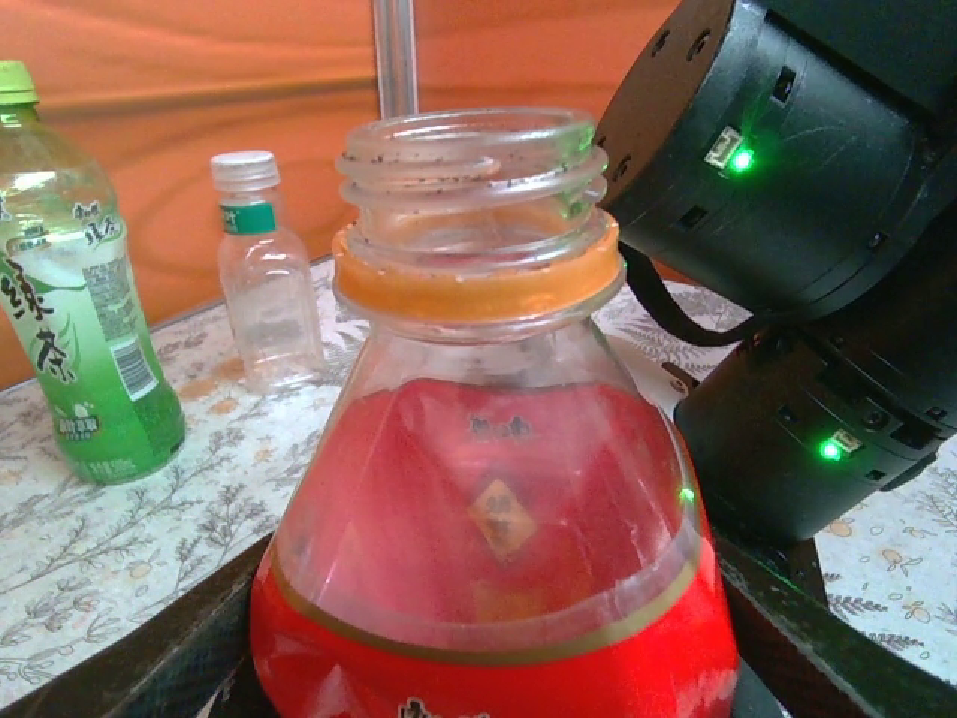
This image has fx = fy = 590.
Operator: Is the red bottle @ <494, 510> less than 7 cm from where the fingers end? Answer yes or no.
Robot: yes
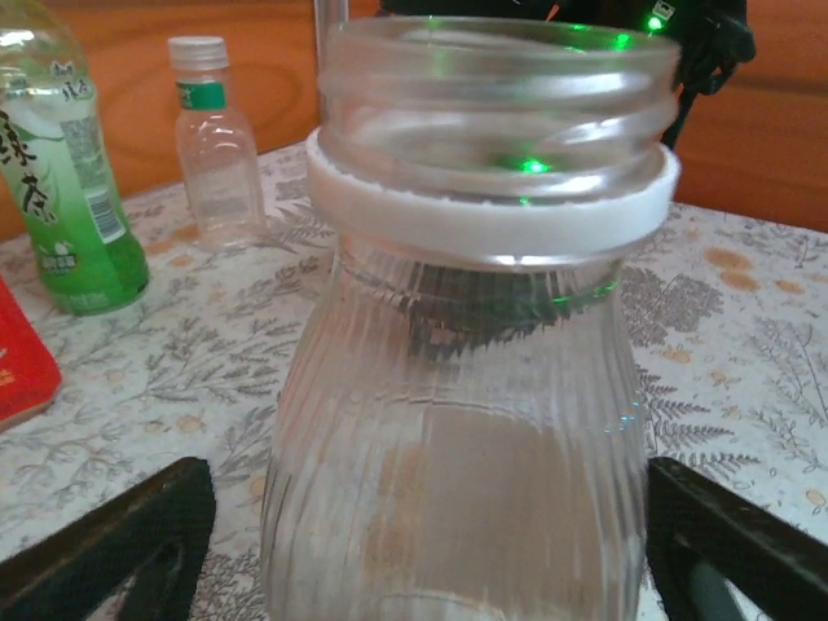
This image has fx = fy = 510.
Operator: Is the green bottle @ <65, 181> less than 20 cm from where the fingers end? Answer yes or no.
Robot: no
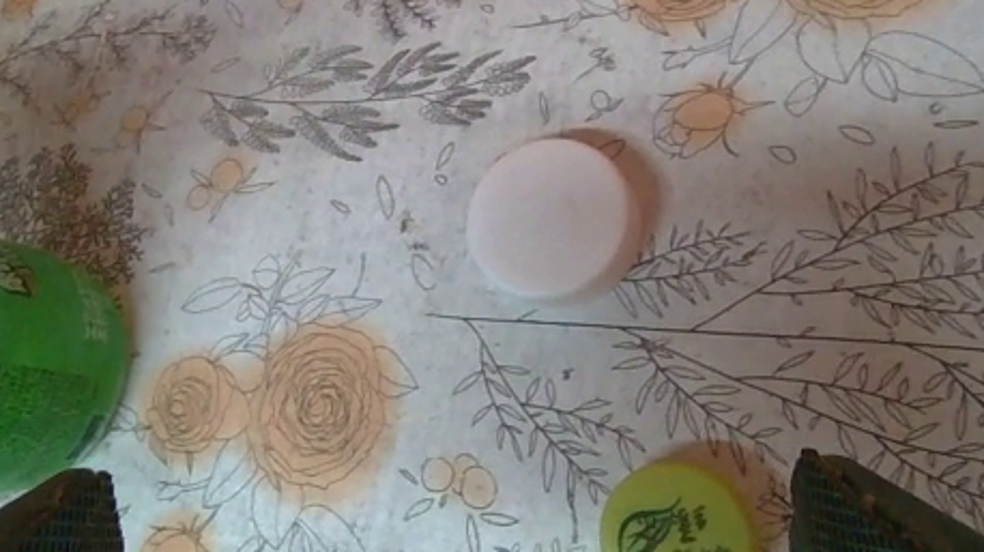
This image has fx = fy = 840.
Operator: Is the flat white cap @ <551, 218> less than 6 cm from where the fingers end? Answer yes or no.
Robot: no
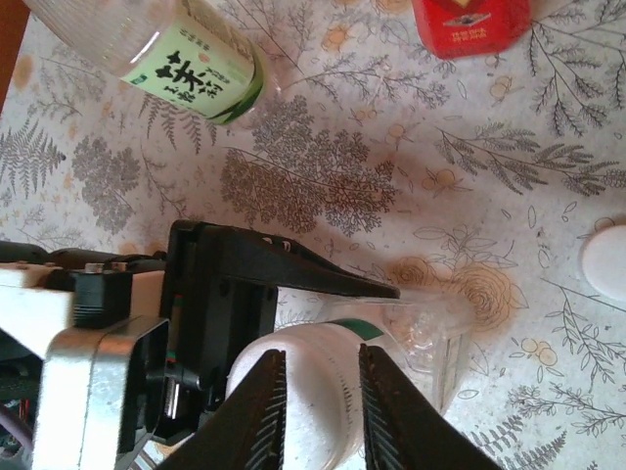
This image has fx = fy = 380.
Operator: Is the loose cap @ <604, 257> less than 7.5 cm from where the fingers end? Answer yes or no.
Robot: no
